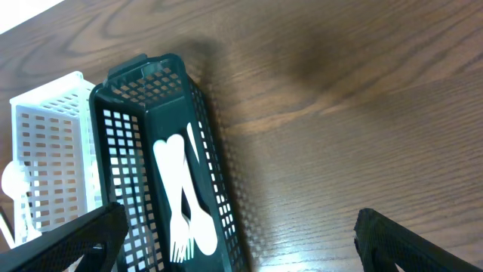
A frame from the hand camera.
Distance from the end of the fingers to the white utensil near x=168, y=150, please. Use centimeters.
25.0
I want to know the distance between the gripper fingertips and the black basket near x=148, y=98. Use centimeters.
27.6
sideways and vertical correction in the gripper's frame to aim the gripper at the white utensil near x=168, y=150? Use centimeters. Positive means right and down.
(-9.6, 8.3)
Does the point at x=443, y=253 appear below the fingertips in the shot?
yes
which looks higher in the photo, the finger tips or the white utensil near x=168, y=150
the white utensil near x=168, y=150
